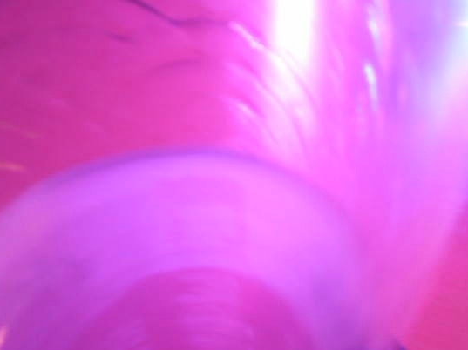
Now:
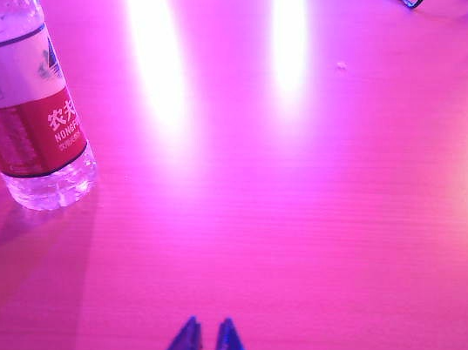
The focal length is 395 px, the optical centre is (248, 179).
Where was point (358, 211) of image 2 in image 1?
out of view
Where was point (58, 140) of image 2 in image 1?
out of view
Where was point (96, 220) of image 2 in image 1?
out of view
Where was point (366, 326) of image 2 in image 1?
out of view
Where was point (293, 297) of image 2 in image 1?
out of view
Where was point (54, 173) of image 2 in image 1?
out of view
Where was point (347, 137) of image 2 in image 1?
out of view
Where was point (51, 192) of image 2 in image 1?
out of view
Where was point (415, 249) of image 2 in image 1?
out of view
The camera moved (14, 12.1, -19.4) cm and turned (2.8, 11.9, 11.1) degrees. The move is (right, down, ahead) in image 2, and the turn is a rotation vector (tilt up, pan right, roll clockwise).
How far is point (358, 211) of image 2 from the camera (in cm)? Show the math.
Same point in image 1: out of view, so can't triangulate
Estimated depth ≈ 29.3 cm
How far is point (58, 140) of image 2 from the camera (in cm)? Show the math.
Same point in image 1: out of view, so can't triangulate
Estimated depth ≈ 27.3 cm
